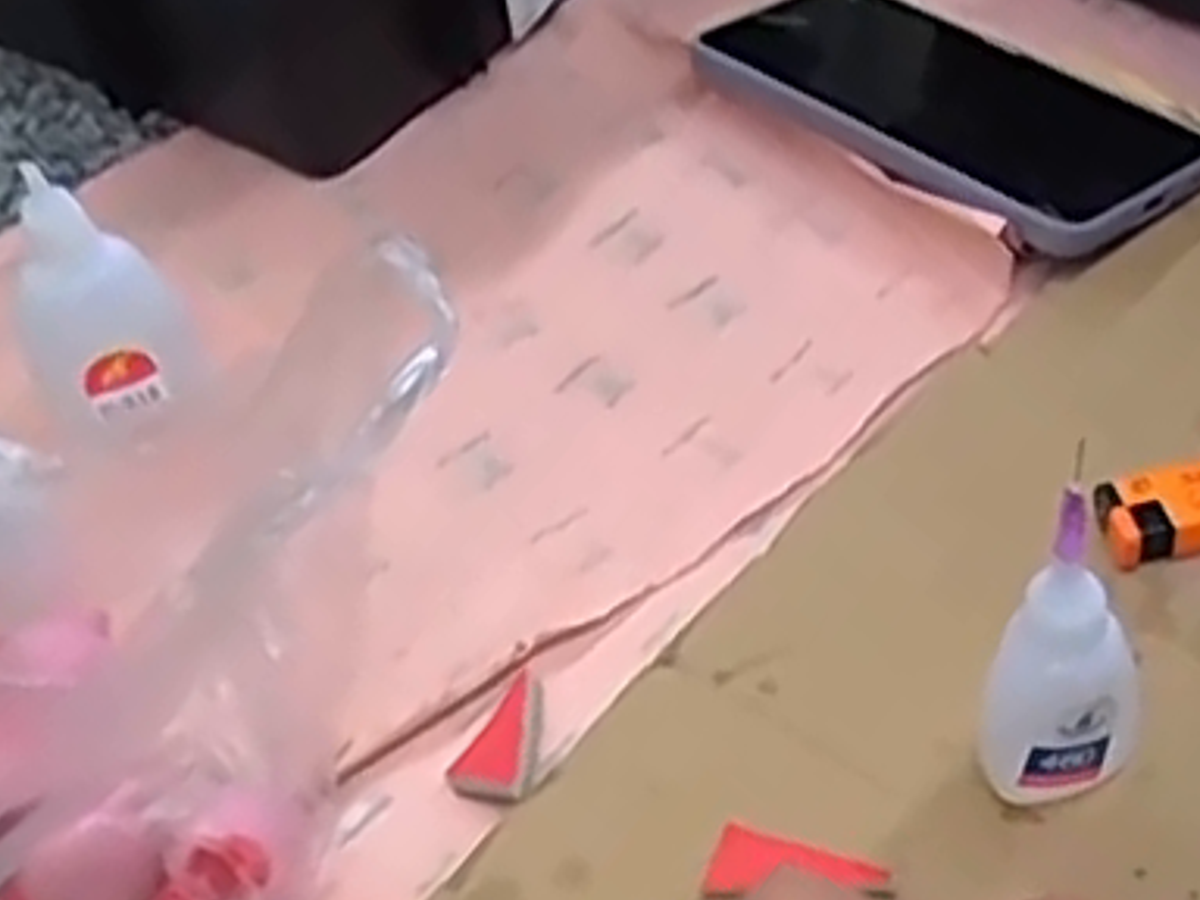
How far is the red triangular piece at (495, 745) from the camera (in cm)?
41.2
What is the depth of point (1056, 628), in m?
0.359
